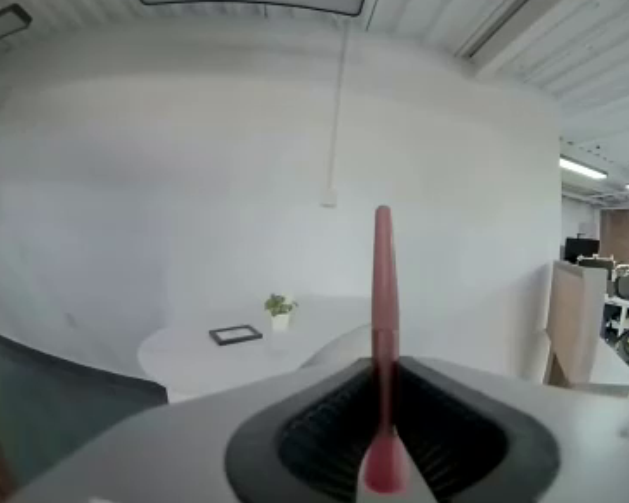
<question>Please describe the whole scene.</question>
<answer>This is a wide, curved view of a bright room with white walls and a ribbed white ceiling. A white table with a dark-framed item and some greenery stands near the wall, and a dark ribbed shape with a reddish-pink object fills the near foreground. On the right, the room opens toward a cluttered area with a ceiling light.</answer>
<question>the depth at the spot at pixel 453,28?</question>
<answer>1.3 m.</answer>
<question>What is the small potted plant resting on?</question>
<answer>The small potted plant is on a white table near the wall.</answer>
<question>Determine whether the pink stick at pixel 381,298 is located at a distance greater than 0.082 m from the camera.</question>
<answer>Yes.</answer>
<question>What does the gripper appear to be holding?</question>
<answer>A long reddish-pink stick-like tool</answer>
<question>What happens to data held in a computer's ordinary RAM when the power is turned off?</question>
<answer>It is lost, because ordinary RAM needs power to keep its contents.</answer>
